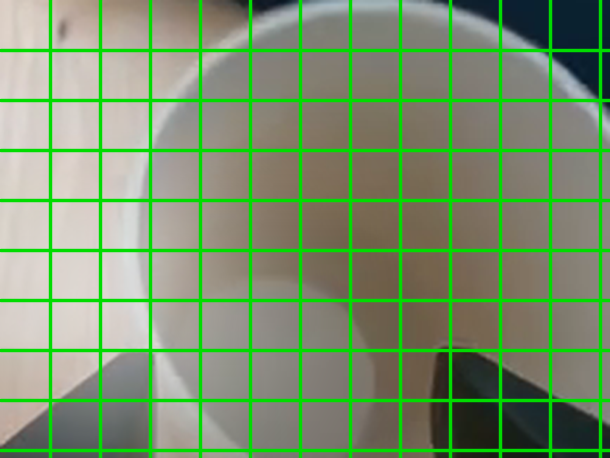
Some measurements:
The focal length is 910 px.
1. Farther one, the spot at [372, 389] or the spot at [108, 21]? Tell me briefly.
The spot at [108, 21], by depth.
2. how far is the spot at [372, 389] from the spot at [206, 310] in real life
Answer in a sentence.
It's about 4.4 cm.
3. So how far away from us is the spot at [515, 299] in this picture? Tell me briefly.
About 16.9 cm from the camera.
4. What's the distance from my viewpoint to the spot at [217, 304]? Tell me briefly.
Somewhere near 22.3 cm.
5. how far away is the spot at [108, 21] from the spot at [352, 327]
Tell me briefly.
Best guess: 11.4 cm.
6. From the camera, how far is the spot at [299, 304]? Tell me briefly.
Looks like 22.5 cm.
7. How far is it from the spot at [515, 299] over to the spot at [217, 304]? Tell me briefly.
Just about 8.1 cm.
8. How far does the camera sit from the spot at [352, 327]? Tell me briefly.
22.4 cm.
